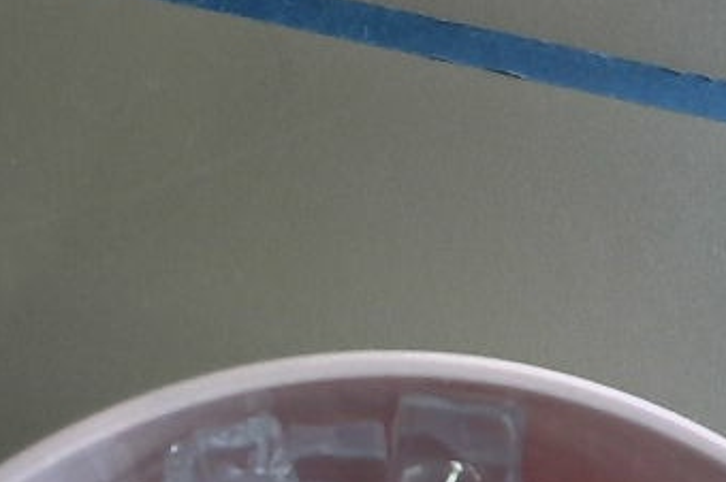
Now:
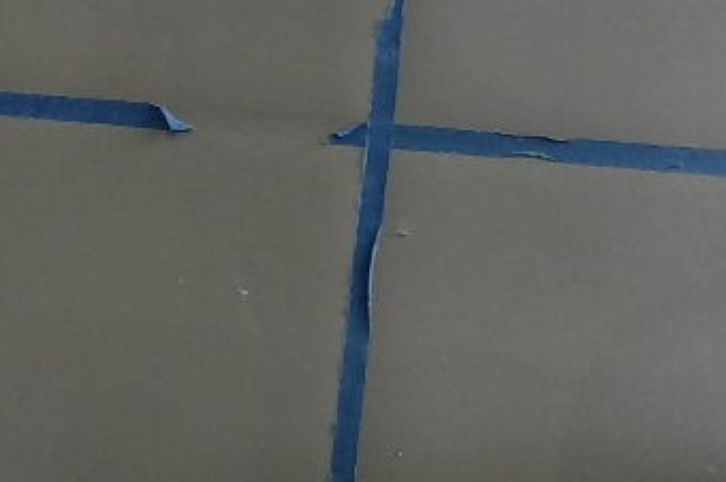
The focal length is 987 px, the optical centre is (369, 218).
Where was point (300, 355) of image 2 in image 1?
out of view
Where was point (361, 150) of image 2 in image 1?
out of view
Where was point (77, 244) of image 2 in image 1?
out of view
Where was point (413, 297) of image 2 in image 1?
out of view
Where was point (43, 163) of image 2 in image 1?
out of view
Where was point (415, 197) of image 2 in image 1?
out of view
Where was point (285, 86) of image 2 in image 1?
out of view
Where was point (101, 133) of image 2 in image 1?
out of view
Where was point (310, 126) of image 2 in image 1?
out of view
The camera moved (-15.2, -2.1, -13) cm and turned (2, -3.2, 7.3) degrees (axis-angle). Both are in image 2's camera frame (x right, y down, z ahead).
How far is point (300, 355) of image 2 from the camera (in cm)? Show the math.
In image 1: out of view, so can't triangulate
Estimated depth ≈ 37.8 cm
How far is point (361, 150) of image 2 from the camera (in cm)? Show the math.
In image 1: out of view, so can't triangulate
Estimated depth ≈ 38.3 cm
